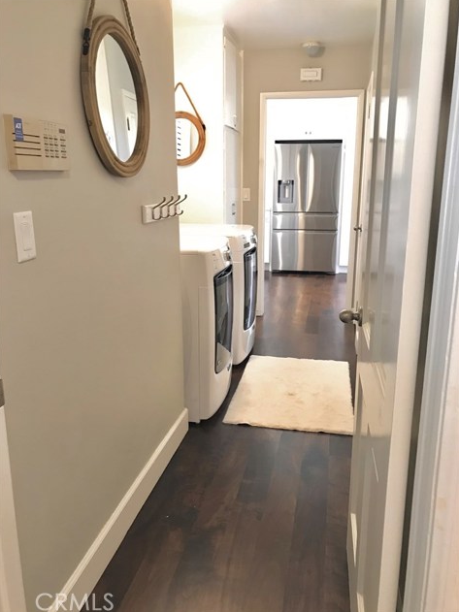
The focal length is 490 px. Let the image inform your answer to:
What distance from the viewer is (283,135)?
692 cm

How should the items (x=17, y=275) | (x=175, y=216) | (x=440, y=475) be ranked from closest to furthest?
(x=440, y=475)
(x=17, y=275)
(x=175, y=216)

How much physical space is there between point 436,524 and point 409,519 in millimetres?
275

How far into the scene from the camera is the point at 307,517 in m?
2.05

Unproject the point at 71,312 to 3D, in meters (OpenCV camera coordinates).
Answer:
(-0.48, 0.02, 1.49)

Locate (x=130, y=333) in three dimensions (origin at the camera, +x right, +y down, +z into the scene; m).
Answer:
(-0.39, 0.11, 1.93)

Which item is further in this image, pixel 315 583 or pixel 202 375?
pixel 202 375

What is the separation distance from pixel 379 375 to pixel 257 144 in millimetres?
3920

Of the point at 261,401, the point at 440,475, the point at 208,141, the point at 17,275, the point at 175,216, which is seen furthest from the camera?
the point at 208,141

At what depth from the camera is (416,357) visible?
768mm

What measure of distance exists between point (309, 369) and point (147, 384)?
5.71 feet

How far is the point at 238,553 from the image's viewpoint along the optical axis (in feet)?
6.07

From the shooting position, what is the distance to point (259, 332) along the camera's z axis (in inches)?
175

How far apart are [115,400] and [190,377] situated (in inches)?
38.9

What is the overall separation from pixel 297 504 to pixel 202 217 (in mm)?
2582

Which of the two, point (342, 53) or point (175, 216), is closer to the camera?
point (175, 216)

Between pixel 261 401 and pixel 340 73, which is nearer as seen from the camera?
pixel 261 401

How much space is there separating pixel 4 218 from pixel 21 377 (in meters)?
0.40

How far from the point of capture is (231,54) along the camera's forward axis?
4029 mm

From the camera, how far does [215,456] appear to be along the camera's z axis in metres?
2.51

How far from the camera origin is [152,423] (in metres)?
2.23

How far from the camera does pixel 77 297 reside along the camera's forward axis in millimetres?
1518

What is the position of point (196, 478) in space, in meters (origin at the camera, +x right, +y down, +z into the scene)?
(-0.15, 0.81, 2.31)
